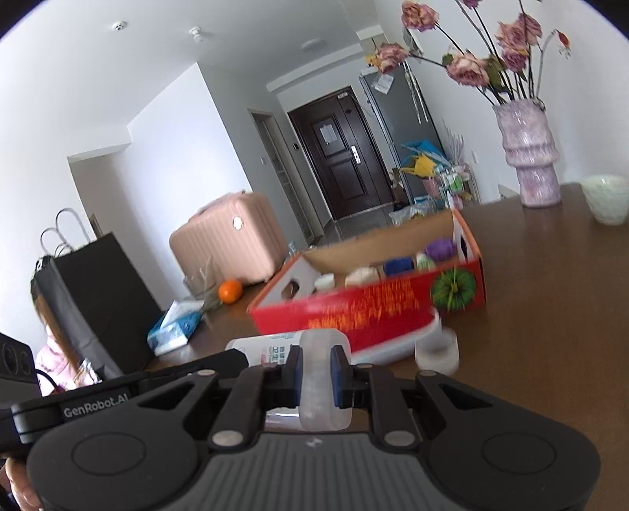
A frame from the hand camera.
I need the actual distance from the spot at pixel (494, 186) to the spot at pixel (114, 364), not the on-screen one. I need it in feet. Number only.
6

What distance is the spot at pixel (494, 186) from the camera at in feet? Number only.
5

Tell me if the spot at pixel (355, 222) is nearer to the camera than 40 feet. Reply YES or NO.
YES

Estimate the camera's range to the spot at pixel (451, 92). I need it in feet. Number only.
5

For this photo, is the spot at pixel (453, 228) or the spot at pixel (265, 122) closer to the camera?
spot at pixel (453, 228)

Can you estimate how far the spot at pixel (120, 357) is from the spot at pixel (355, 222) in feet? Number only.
14

